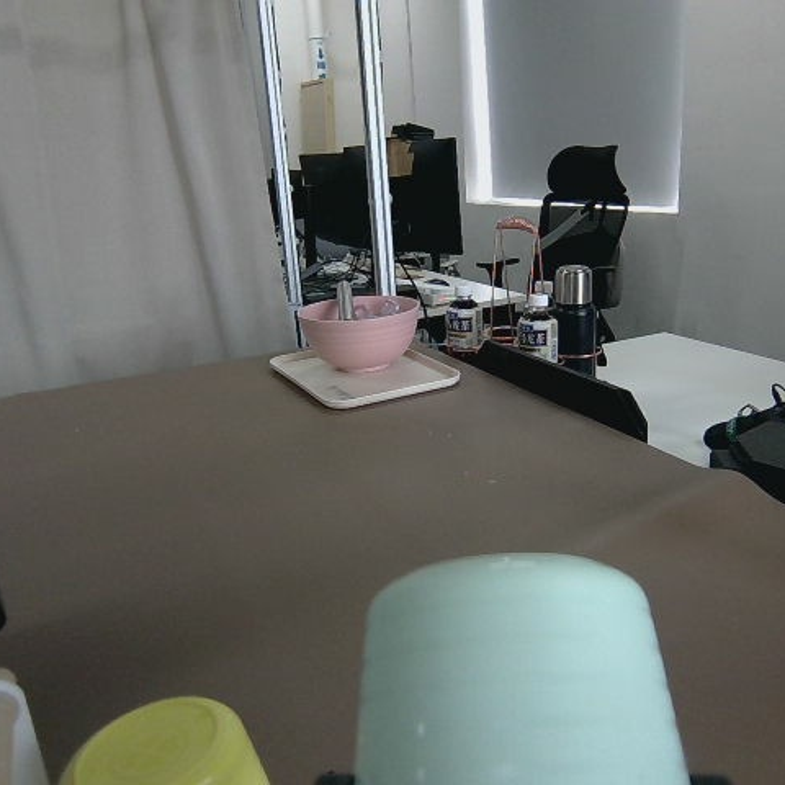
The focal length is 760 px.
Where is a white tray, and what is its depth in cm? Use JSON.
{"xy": [414, 375], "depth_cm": 116.7}
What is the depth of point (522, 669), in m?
0.12
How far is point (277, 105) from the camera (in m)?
1.86
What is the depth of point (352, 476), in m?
0.83
